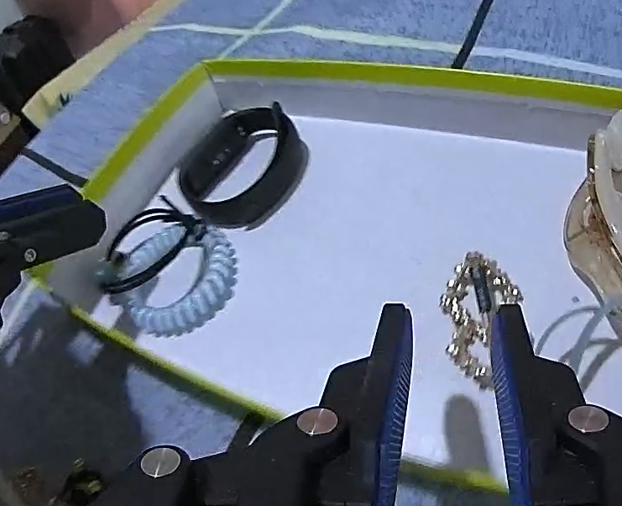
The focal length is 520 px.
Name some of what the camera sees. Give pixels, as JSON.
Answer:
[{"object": "gold hair clip", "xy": [477, 309]}]

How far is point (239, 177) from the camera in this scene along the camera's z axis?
251mm

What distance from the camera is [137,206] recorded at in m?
0.257

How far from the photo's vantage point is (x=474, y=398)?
153 millimetres

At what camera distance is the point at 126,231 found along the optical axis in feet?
0.776

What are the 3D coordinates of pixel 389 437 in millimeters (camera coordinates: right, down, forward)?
(12, 31, 84)

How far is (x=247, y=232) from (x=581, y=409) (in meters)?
0.170

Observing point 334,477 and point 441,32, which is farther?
point 441,32

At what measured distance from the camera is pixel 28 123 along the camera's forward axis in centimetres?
133.9

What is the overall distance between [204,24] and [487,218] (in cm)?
29.8

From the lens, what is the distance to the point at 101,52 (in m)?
1.083

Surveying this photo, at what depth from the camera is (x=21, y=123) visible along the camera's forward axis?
1.344 metres

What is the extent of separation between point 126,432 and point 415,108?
0.609 ft

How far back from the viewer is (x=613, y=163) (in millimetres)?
143

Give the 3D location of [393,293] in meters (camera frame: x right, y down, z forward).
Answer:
(0.029, 0.015, 0.185)

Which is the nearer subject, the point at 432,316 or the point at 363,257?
the point at 432,316

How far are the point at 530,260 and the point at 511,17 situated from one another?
0.553 ft

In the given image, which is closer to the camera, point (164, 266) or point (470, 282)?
point (470, 282)
